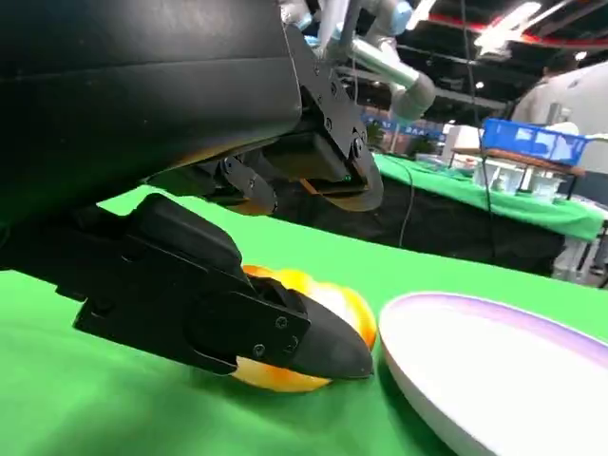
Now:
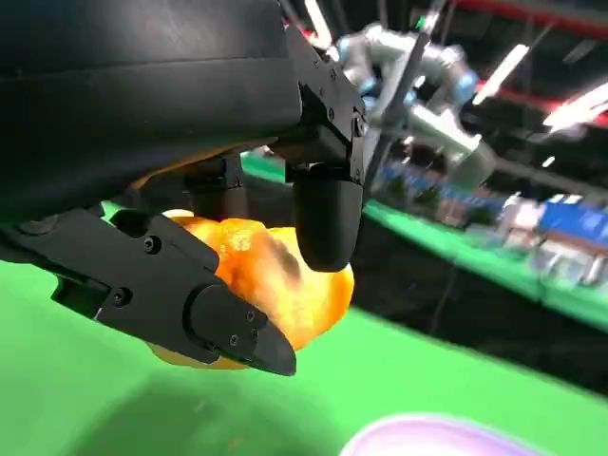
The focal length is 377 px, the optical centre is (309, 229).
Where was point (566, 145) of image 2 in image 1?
[494, 67]
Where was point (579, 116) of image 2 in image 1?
[505, 37]
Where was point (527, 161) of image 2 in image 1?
[459, 88]
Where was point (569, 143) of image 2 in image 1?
[497, 65]
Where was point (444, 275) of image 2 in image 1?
[404, 199]
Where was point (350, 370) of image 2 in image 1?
[355, 276]
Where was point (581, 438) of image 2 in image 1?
[530, 300]
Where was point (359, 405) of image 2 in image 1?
[372, 297]
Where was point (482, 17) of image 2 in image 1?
out of view
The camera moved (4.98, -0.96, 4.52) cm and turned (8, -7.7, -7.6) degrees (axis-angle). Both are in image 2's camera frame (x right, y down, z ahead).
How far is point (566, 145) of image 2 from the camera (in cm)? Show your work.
Match in image 1: (494, 67)
Lens distortion: small
Corrected for the turn = (494, 67) rotated by (-8, 7.7, 7.6) degrees = (569, 145)
Disparity in x = 569 - 566 = 3 px, too small to triangulate
Estimated depth ~ 530.7 cm
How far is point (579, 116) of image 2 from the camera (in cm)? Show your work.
Match in image 1: (505, 37)
Lens distortion: small
Corrected for the turn = (505, 37) rotated by (-8, 7.7, 7.6) degrees = (583, 117)
Disparity in x = 583 - 579 = 4 px, too small to triangulate
Estimated depth ~ 521.4 cm
